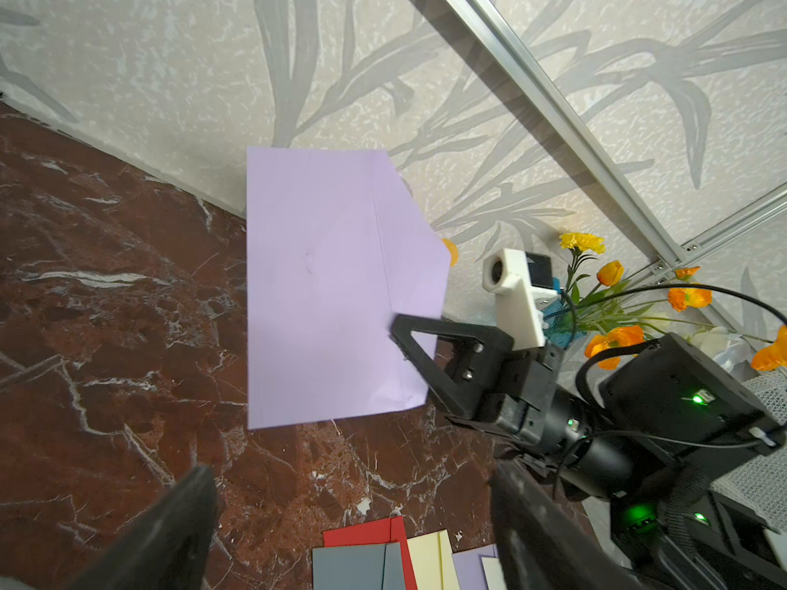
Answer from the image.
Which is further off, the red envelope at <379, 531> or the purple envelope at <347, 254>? red envelope
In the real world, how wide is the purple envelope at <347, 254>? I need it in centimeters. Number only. 15.2
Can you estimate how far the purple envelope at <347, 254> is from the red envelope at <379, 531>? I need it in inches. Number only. 12.1
